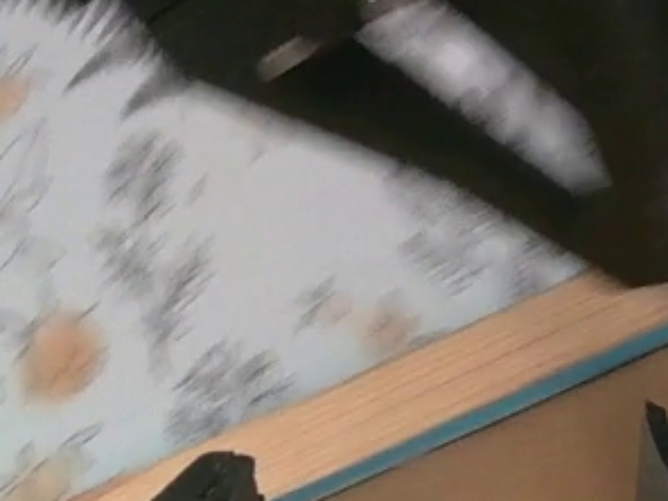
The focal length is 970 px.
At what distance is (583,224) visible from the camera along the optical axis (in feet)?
0.45

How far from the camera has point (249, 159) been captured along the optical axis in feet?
0.71

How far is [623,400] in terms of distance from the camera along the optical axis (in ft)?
0.53

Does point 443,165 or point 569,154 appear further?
point 569,154

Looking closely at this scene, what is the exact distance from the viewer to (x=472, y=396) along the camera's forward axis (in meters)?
0.17

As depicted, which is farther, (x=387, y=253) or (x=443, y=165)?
(x=387, y=253)

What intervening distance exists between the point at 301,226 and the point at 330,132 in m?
0.07

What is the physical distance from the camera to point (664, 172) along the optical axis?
0.402ft

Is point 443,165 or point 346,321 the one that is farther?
point 346,321

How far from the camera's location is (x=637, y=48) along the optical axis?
0.355 ft

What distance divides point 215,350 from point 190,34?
8.9 centimetres

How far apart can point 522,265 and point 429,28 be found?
0.06 metres

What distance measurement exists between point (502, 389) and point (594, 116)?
66mm

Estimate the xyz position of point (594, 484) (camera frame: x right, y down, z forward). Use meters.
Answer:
(0.043, 0.038, 0.158)

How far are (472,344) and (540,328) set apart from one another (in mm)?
12

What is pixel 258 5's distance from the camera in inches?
4.58

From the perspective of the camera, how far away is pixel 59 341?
211 mm

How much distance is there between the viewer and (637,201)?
0.419 feet

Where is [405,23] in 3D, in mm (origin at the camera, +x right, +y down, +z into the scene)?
(17, -52, 220)

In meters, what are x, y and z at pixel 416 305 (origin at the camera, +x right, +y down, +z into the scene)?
(0.017, 0.011, 0.191)
